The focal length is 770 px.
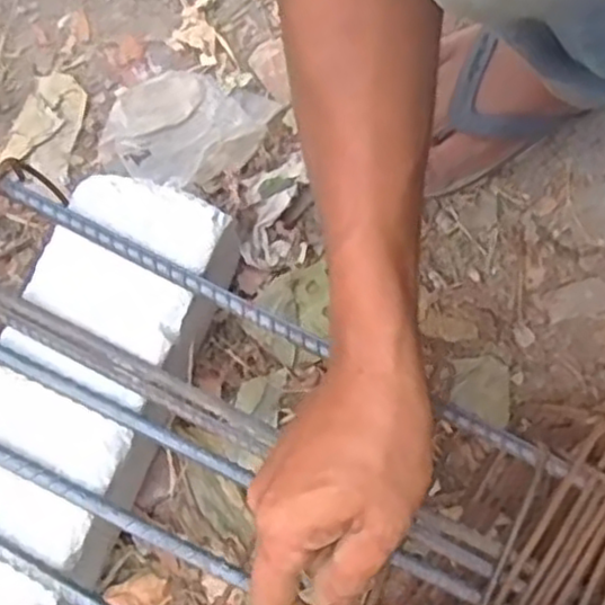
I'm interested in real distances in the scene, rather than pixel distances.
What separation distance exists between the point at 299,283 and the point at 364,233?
0.21 metres

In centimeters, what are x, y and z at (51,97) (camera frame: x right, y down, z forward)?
(-19.5, -15.9, 60.2)

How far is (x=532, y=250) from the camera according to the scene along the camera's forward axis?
0.58 meters

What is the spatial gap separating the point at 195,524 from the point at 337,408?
0.732ft

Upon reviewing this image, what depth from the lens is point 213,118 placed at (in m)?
0.59

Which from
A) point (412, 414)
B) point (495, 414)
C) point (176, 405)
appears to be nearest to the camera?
point (412, 414)

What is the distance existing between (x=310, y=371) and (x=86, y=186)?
200mm

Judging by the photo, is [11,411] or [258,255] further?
[258,255]

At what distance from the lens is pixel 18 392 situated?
461mm

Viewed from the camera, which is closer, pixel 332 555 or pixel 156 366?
pixel 332 555

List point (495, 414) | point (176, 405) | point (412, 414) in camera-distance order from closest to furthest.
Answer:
1. point (412, 414)
2. point (176, 405)
3. point (495, 414)

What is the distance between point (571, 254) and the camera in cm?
57.8

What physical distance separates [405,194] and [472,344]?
0.23 metres

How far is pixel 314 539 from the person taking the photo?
34.5 centimetres

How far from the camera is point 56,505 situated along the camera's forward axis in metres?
0.44

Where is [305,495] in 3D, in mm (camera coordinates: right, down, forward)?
(1, 86, 343)

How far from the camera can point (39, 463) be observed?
0.45 metres

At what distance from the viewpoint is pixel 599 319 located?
570 millimetres

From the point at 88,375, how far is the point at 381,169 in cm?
21.6

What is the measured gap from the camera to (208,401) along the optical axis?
45.1cm

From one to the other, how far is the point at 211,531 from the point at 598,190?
37.8cm

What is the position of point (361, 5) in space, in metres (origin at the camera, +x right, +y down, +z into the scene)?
(0.026, -0.132, 0.349)

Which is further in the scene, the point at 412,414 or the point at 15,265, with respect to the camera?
the point at 15,265
